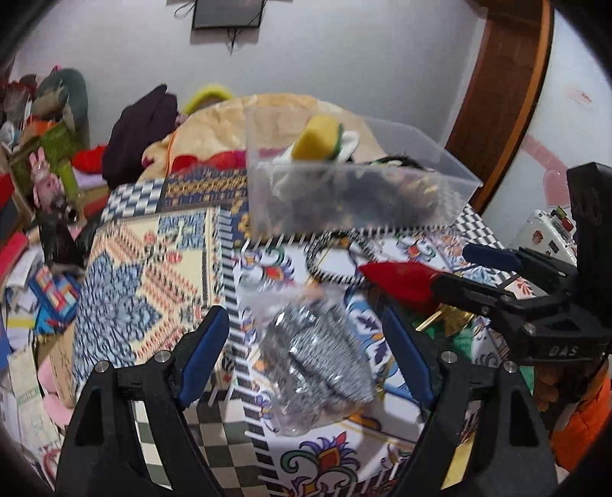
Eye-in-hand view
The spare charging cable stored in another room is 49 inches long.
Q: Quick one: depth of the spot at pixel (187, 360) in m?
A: 0.07
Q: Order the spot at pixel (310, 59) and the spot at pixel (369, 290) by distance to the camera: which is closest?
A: spot at pixel (369, 290)
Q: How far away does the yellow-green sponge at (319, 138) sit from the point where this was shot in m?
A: 0.15
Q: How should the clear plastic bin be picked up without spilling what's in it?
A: Keep it level, gripping both sides
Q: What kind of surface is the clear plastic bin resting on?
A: It rests on a surface covered with colourful patterned cloths.
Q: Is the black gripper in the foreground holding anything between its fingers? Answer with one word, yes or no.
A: No
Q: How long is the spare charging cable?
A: 49 inches
